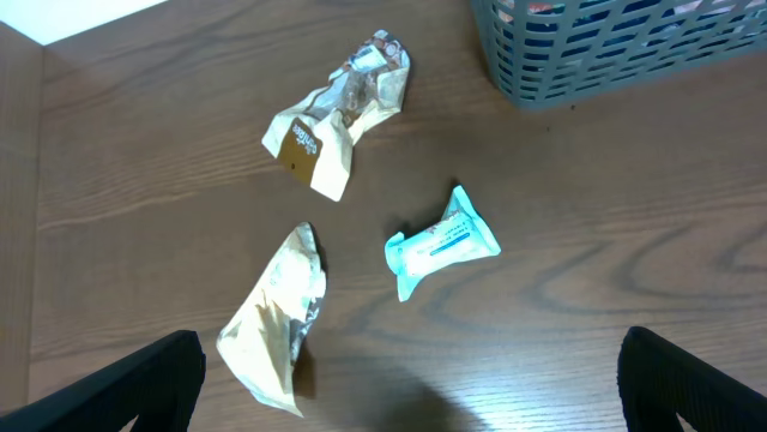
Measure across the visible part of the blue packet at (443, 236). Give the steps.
Real size ~ 11.6 cm
Endpoints: (388, 264), (481, 217)
Apparent size = sqrt((481 - 388)**2 + (264 - 217)**2) = 104 px
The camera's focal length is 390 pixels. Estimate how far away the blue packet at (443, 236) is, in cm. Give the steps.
Depth = focal length * real size / apparent size = 390 * 11.6 / 104 = 43.5 cm
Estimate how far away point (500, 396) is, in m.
0.414
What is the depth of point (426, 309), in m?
0.448
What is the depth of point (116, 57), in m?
0.637
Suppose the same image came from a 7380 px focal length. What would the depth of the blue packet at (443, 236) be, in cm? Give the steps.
Depth = focal length * real size / apparent size = 7380 * 11.6 / 104 = 823.2 cm
